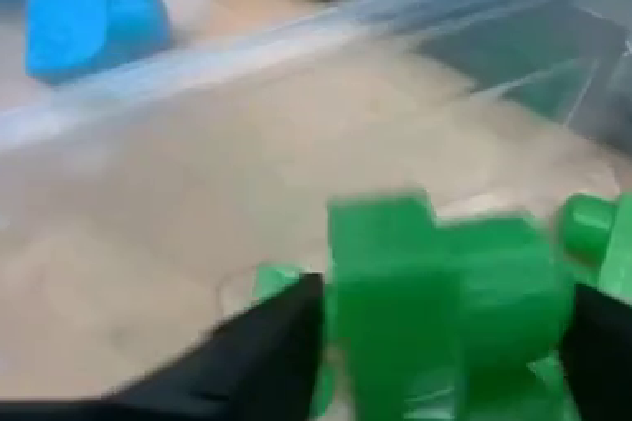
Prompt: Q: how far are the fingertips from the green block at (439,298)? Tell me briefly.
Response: The gap is 1.0 in.

